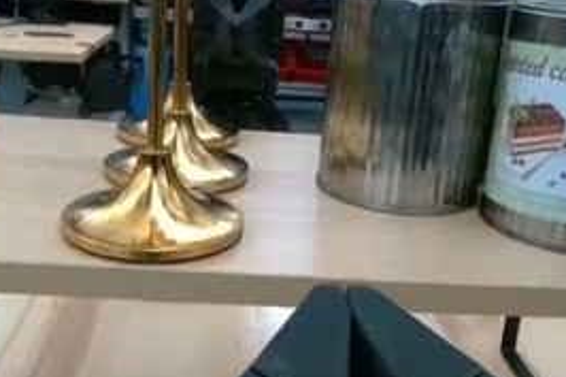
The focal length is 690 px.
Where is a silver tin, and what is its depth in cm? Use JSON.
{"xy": [418, 33], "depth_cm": 27.3}
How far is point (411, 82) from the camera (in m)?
0.279
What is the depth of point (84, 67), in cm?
255.0
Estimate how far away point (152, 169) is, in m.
0.245
